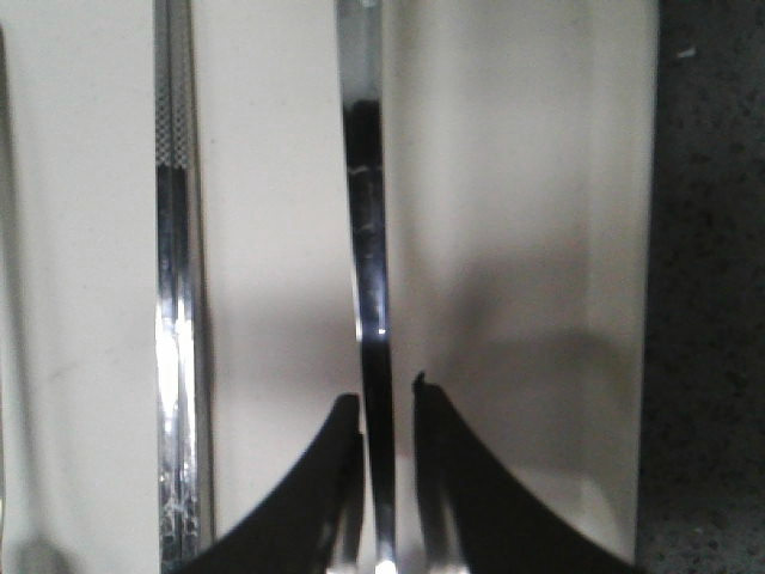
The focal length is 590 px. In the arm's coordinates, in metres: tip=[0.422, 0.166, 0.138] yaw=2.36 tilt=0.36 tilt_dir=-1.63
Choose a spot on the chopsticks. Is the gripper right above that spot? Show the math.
Chopsticks: at (173, 299)
Where the gripper would land: (393, 434)
Offset right in the picture ≈ -0.056 m
Offset up in the picture ≈ 0.025 m
Picture right, in the arm's axes = (cos(yaw), sin(yaw)) = (cos(2.36), sin(2.36)) = (-0.710, 0.704)
Picture up, in the arm's axes = (-sin(yaw), cos(yaw)) = (-0.704, -0.710)
Move = offset right × picture right + offset up × picture up = -0.056 × (-0.710, 0.704) + 0.025 × (-0.704, -0.710) = (0.022, -0.057) m
Target = tip + move = (0.422, 0.166) + (0.022, -0.057) = (0.444, 0.109) m
Length of the move = √(0.022² + (-0.057)²) = 0.061 m
Lined up (within 0.02 m)? 0.061 ≥ 0.02, so no
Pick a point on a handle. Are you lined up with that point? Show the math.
Handle: at (365, 239)
Where the gripper would land: (393, 434)
Offset right in the picture ≈ 0.000 m
Offset up in the picture ≈ 0.040 m
Picture right, in the arm's axes = (cos(yaw), sin(yaw)) = (cos(2.36), sin(2.36)) = (-0.710, 0.704)
Picture up, in the arm's axes = (-sin(yaw), cos(yaw)) = (-0.704, -0.710)
Move = offset right × picture right + offset up × picture up = 0.000 × (-0.710, 0.704) + 0.040 × (-0.704, -0.710) = (-0.028, -0.028) m
Target = tip + move = (0.422, 0.166) + (-0.028, -0.028) = (0.394, 0.138) m
Length of the move = √((-0.028)² + (-0.028)²) = 0.040 m
Lined up (within 0.02 m)? 0.040 ≥ 0.02, so no
